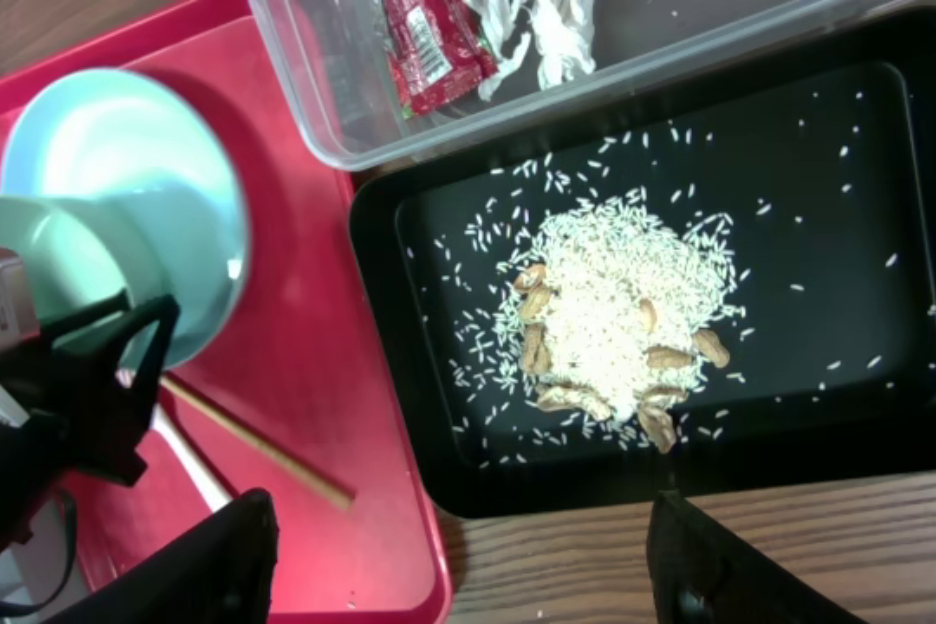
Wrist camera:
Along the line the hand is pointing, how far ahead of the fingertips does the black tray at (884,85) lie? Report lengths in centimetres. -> about 19.4 cm
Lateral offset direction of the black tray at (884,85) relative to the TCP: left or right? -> right
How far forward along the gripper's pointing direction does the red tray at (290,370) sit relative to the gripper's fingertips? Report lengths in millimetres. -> about 236 mm
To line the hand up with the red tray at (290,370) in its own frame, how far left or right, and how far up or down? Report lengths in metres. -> left by 0.110 m, then down by 0.111 m
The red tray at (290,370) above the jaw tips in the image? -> yes
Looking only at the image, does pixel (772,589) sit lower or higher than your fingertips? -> lower
